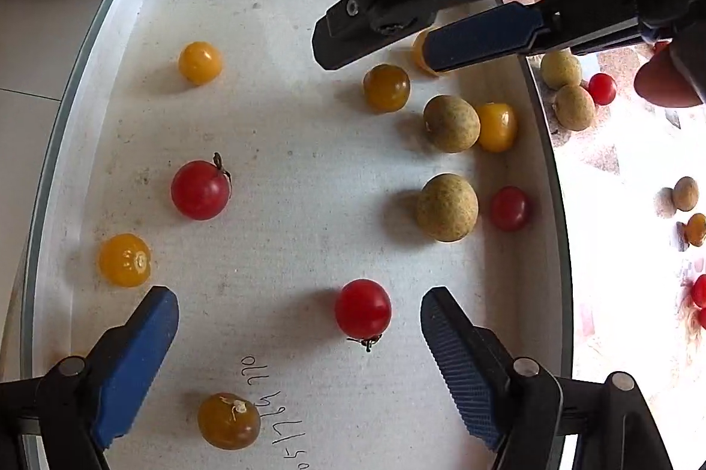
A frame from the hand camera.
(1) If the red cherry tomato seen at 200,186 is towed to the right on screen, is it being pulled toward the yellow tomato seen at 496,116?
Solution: yes
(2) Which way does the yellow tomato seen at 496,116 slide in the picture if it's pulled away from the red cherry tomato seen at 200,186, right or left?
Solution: right
